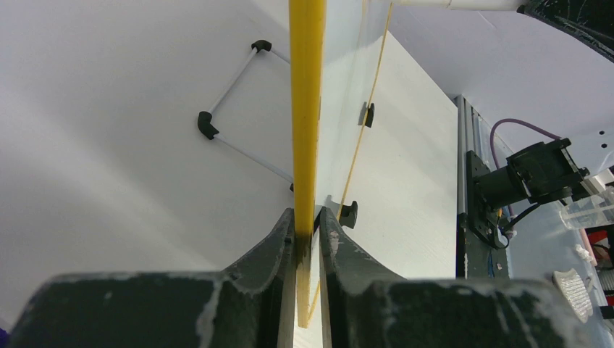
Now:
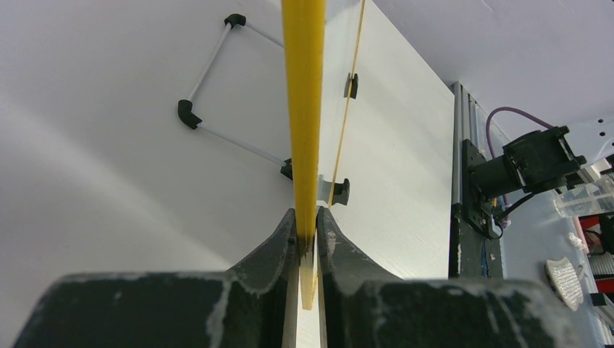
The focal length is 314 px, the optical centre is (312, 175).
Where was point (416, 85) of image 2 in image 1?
[421, 99]
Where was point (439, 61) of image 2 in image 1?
[442, 76]
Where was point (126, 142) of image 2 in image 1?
[152, 152]
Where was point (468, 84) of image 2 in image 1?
[471, 97]
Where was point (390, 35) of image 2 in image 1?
[395, 51]
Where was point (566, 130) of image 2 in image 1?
[568, 142]
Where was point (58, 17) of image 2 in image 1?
[92, 38]
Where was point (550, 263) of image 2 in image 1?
[558, 274]
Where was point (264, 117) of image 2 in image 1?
[277, 129]
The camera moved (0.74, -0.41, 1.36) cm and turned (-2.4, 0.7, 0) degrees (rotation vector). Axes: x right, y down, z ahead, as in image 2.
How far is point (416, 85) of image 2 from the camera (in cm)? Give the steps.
In image 1: (421, 99)
Lens distortion: small
Without the rotation = (421, 99) rotated by (2.4, -0.7, 0) degrees = (418, 85)
Shift in x = 418 - 416 = 2 px, too small to triangulate
Depth ≈ 57.4 cm
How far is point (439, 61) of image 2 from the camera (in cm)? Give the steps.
In image 1: (442, 76)
Lens distortion: small
Without the rotation = (442, 76) rotated by (2.4, -0.7, 0) degrees = (439, 62)
Shift in y = 62 - 61 = 1 px, too small to triangulate
Depth ≈ 72.3 cm
